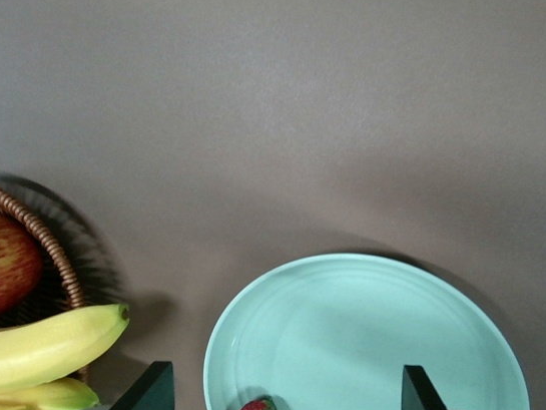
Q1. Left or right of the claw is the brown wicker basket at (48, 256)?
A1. left

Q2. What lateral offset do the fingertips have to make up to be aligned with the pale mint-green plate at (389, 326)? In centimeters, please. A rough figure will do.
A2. 6cm right

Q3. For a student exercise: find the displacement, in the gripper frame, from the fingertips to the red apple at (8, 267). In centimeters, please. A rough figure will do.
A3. 18cm left; 4cm up; 8cm forward

